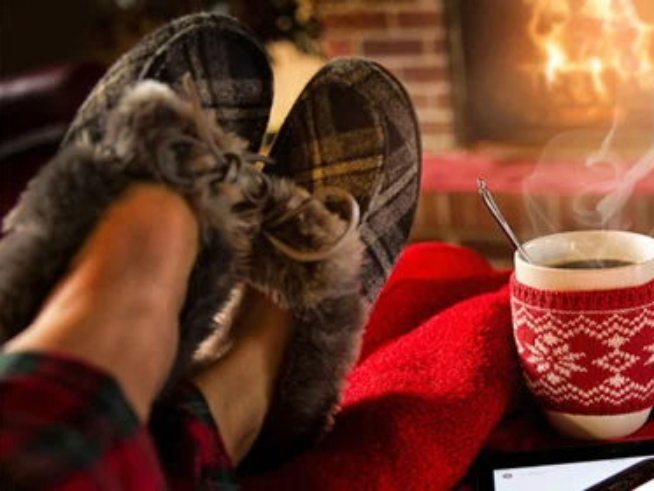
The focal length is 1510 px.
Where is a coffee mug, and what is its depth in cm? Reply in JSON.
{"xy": [604, 327], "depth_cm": 78.9}
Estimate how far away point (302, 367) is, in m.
0.816
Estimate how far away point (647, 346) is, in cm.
80.2
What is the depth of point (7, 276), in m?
0.680
